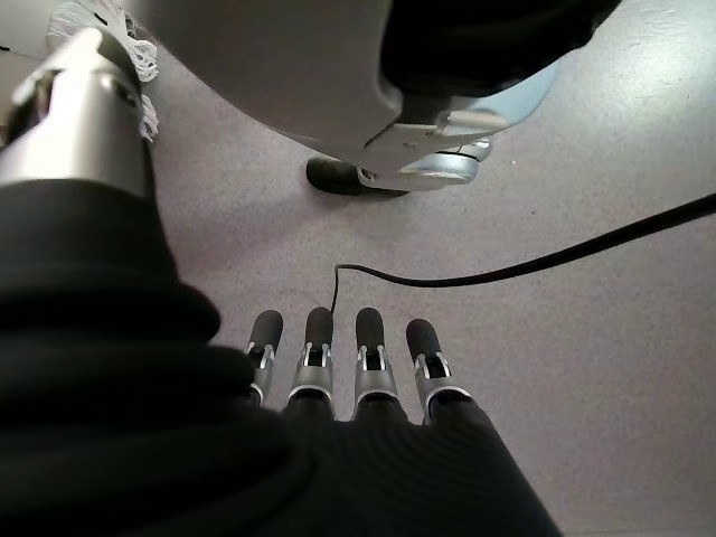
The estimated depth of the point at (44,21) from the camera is 38.4cm.
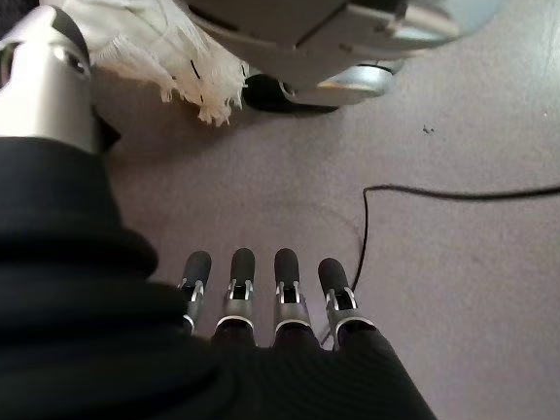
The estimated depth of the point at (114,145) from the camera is 59.5cm.
